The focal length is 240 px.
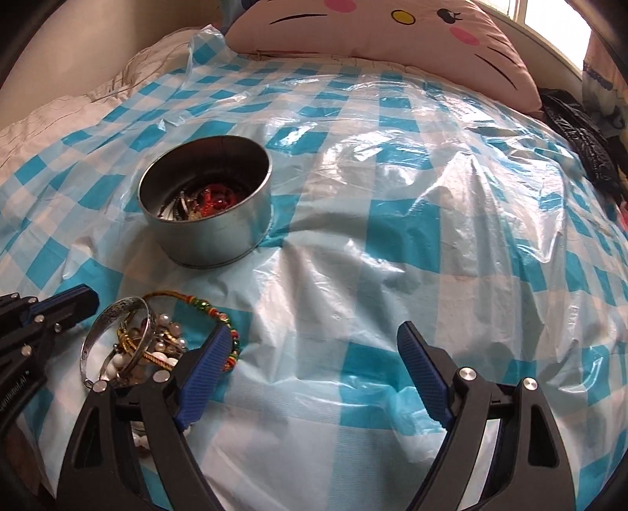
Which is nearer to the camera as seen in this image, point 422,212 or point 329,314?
point 329,314

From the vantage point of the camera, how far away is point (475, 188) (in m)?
0.17

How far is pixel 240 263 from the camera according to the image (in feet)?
0.52

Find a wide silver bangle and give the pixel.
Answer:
(114, 334)

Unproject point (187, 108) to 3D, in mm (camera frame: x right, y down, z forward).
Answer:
(-229, -278, 323)

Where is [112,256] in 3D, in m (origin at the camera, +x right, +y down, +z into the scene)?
(-0.166, -0.006, 0.145)

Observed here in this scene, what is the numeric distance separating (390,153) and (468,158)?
8.6 cm

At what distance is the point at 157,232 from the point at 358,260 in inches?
5.29

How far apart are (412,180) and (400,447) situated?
0.19 metres

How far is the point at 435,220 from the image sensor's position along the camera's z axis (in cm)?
16.1

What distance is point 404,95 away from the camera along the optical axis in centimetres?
38.2

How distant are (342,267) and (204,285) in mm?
89

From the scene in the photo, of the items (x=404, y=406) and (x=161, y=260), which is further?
(x=161, y=260)

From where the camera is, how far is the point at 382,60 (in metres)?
0.53

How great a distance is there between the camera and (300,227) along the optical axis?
0.17m

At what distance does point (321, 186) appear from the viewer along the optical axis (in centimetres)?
19.3

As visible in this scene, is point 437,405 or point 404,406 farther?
point 404,406

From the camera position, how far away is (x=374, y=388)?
113 mm
